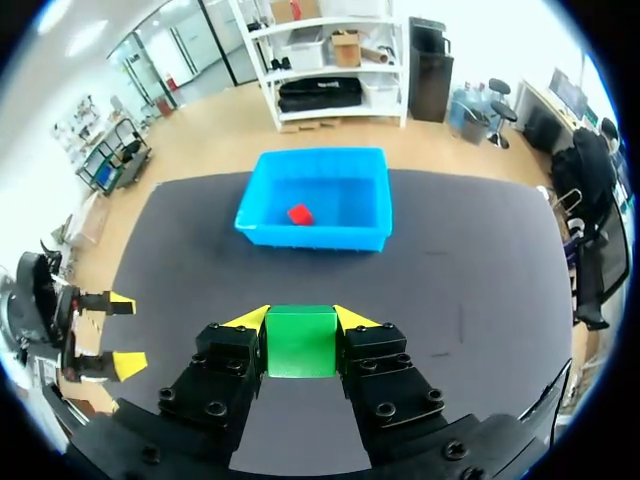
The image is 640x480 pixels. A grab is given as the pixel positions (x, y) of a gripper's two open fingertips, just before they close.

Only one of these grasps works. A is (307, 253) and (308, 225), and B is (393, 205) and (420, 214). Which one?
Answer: A

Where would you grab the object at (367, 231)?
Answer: [[287, 253], [295, 223]]

